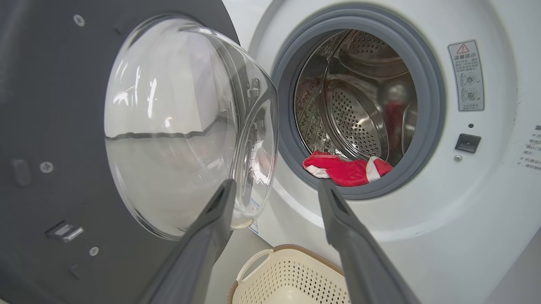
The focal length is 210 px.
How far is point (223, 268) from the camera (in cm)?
60.1
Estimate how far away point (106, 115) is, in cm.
15.8
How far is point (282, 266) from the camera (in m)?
0.512
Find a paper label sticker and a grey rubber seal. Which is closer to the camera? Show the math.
Paper label sticker: at (463, 50), depth ~ 22.1 cm
Grey rubber seal: at (367, 18), depth ~ 27.8 cm
Compare the depths: 22.1 < 27.8
Closer to the camera: paper label sticker
